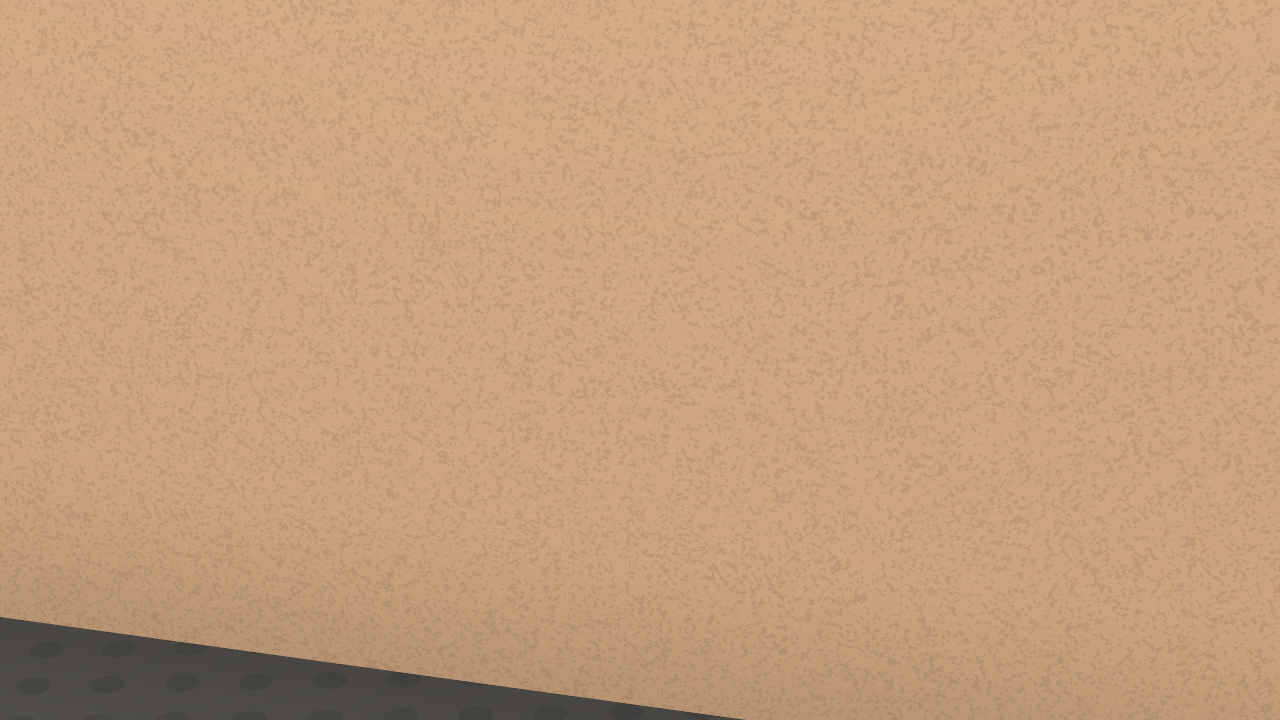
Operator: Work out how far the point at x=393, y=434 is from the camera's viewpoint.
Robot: 431 mm.
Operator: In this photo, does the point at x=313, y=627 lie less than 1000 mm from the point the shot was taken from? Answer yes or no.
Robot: Yes.
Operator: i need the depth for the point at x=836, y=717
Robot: 431 mm.
